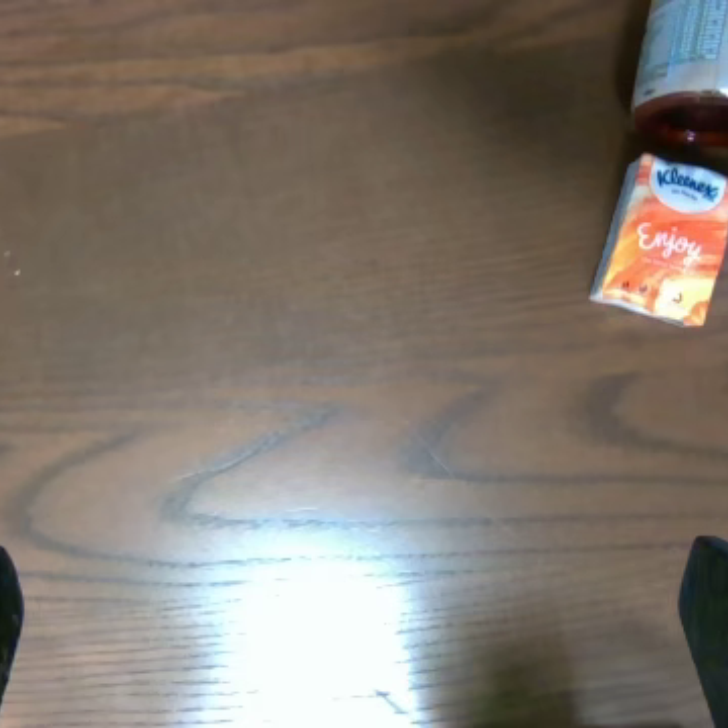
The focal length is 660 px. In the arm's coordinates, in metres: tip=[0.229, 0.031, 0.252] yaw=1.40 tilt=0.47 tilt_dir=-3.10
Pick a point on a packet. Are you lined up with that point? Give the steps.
Packet: at (678, 203)
Going straight down, the gripper lands at: (390, 443)
Offset right in the image ≈ 0.137 m
Offset up in the image ≈ 0.119 m
Image right, in the arm's axes = (cos(yaw), sin(yaw)) = (cos(1.40), sin(1.40)) = (0.170, 0.985)
Image up, in the arm's axes = (-sin(yaw), cos(yaw)) = (-0.985, 0.170)
Move = offset right × image right + offset up × image up = 0.137 × (0.170, 0.985) + 0.119 × (-0.985, 0.170) = (-0.094, 0.155) m
Target = tip + move = (0.229, 0.031) + (-0.094, 0.155) = (0.135, 0.186) m
Distance to move = √((-0.094)² + 0.155²) = 0.181 m
Lined up (within 0.02 m)? 0.181 ≥ 0.02, so no
